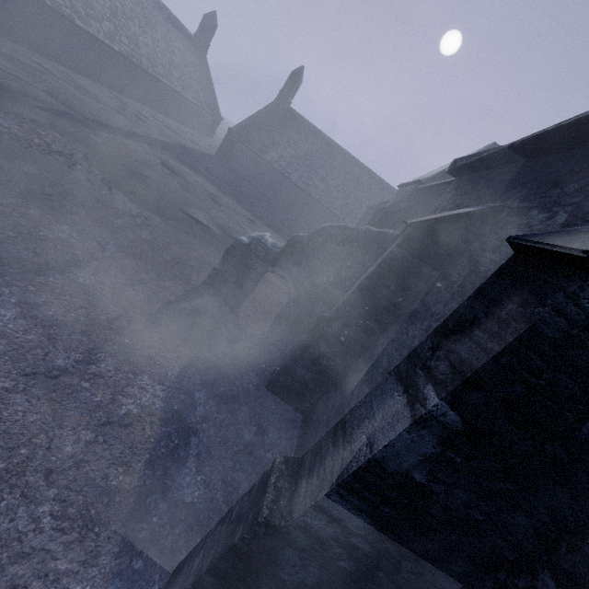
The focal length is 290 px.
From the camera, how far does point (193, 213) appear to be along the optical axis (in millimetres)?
13508

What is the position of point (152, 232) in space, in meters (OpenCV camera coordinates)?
(-4.65, -2.03, 9.62)

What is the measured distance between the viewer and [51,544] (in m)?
3.03

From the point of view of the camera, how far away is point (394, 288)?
5.72 metres

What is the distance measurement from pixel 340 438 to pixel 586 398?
146cm

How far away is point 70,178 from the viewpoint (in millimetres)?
9172

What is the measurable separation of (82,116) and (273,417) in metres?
17.5

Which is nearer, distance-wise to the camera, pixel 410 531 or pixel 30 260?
pixel 410 531

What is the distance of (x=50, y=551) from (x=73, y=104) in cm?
1986

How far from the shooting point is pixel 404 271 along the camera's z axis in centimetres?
559

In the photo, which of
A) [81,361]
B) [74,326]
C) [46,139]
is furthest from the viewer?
[46,139]

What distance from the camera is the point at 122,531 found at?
3438mm

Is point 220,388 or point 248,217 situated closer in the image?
point 220,388

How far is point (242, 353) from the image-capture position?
24.5 feet

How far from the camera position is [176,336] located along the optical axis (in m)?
6.51

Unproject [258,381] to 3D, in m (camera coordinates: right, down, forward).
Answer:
(-0.86, 2.06, 6.99)

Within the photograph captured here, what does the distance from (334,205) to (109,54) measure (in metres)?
23.0

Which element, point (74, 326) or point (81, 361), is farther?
point (74, 326)

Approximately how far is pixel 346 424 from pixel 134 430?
3.65 metres

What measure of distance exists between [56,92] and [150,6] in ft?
76.8

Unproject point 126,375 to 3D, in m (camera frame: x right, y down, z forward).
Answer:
(-2.87, 1.38, 5.04)

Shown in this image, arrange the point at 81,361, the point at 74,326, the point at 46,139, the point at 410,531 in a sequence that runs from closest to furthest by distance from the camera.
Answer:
the point at 410,531
the point at 81,361
the point at 74,326
the point at 46,139

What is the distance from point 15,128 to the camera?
31.3 ft
